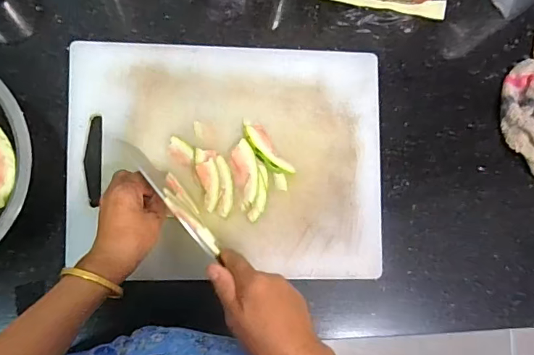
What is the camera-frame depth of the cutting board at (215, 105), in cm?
54.7
